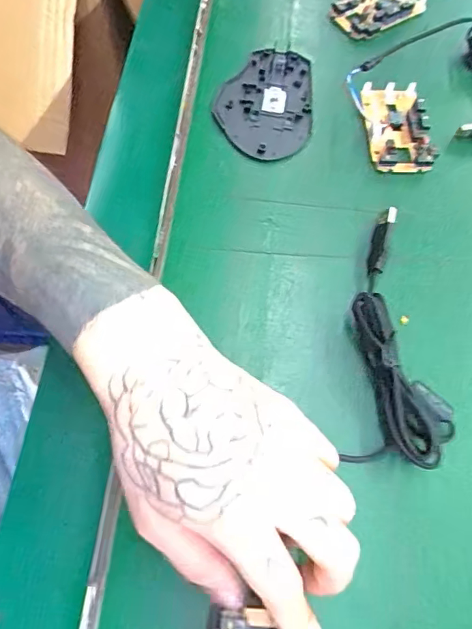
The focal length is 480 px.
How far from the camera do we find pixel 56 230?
0.772 ft

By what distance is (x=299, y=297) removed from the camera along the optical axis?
1.015ft

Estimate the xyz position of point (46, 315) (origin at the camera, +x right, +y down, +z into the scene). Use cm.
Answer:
(-8.7, 0.0, 22.1)

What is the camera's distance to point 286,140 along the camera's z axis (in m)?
0.36

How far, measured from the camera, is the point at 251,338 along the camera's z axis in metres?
0.30

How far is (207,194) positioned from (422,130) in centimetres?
17.3

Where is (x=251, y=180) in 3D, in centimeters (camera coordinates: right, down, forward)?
(1.1, -9.5, 34.2)

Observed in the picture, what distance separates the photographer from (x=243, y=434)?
201 mm

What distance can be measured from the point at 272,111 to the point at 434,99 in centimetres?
15.2

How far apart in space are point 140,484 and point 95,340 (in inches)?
2.48

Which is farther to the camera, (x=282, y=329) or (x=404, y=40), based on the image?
(x=404, y=40)

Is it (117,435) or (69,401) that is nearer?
(117,435)

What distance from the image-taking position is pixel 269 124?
0.36 m

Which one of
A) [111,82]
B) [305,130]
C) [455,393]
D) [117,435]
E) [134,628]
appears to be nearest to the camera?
[117,435]

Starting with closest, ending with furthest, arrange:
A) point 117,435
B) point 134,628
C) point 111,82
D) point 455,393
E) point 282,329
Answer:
point 117,435 → point 134,628 → point 282,329 → point 455,393 → point 111,82

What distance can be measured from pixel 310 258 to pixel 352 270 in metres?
0.03

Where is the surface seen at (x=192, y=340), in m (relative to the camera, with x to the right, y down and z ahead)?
(-0.020, 0.012, 0.219)

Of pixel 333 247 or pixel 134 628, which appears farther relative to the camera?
pixel 333 247

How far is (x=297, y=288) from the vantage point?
311mm

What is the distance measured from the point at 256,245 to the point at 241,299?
41mm

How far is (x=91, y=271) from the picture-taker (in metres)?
0.22

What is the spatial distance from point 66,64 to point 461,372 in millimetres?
436

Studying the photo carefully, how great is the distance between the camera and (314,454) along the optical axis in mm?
223
